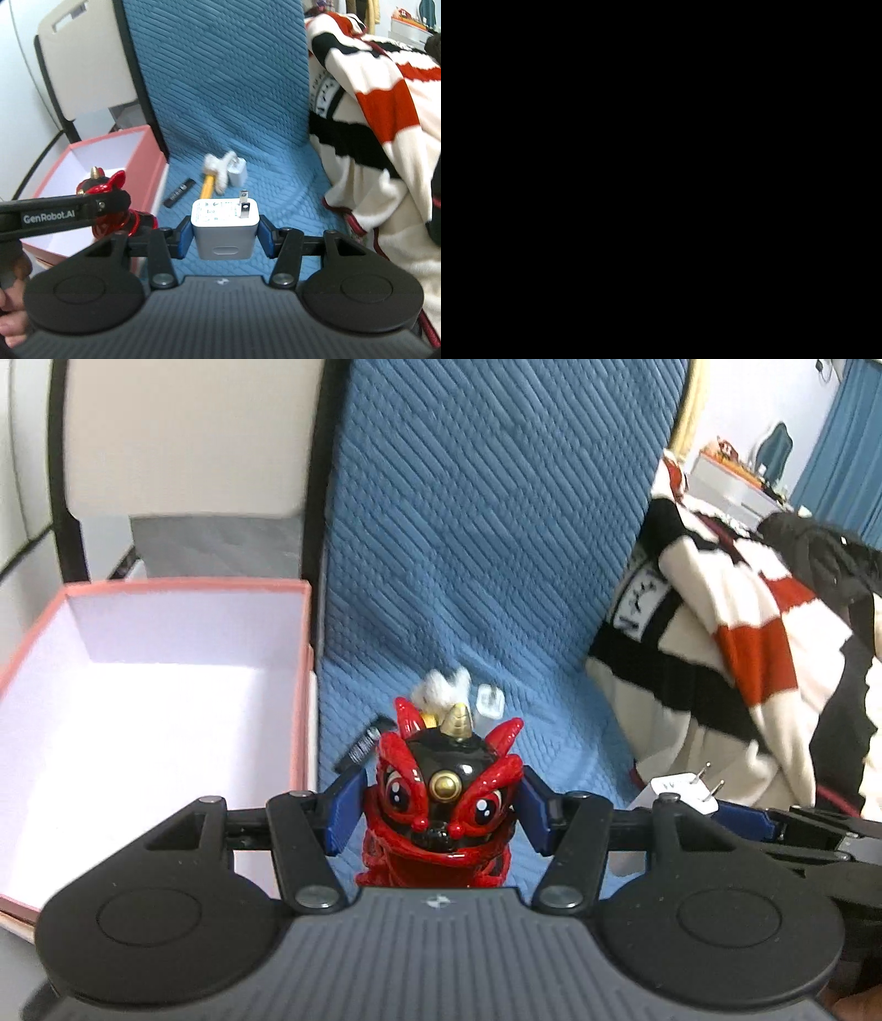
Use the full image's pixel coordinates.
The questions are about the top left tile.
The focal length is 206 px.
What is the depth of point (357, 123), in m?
0.28
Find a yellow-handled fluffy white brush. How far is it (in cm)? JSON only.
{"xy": [212, 177], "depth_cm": 45.2}
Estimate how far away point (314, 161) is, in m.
0.44
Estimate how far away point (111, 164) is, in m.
0.55
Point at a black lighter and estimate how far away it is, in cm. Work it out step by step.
Location: (179, 192)
Opposite edges: (164, 206), (193, 179)
Span in the image = √((193 - 164)² + (206 - 179)²) = 40 px
Actual span ≈ 9.0 cm
Depth = focal length × actual span / span in the image = 206 × 9.0 / 40 = 46.4 cm
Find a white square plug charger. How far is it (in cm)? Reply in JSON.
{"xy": [225, 230], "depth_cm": 12.7}
